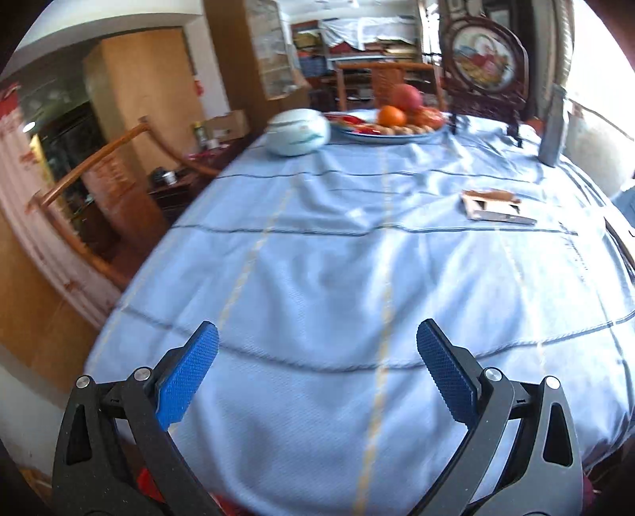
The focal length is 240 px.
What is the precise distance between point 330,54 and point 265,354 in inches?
214.28

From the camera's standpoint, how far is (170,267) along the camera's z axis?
0.947ft

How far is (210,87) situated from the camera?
6.195ft

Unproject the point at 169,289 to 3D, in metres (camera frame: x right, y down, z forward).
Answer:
(-0.184, 0.044, 0.260)

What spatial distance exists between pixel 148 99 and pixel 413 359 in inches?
90.10

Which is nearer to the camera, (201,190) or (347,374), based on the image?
(347,374)

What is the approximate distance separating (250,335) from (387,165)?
363mm

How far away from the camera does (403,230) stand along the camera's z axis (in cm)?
27.8

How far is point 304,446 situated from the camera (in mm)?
126

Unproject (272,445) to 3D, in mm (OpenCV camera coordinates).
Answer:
(-31, 131, 128)

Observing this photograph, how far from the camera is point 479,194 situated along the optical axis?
30.1cm

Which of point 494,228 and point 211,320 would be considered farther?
point 494,228

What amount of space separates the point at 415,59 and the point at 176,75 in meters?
3.998

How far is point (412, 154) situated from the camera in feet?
1.410

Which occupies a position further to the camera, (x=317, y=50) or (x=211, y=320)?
(x=317, y=50)

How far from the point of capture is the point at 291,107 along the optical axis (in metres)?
2.241

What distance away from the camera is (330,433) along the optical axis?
133 mm

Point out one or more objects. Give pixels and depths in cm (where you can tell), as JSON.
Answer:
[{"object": "blue tablecloth", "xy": [318, 258], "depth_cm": 26.7}, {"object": "flattened brown cardboard box", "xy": [496, 205], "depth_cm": 28.2}, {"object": "wooden chair", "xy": [99, 159]}]
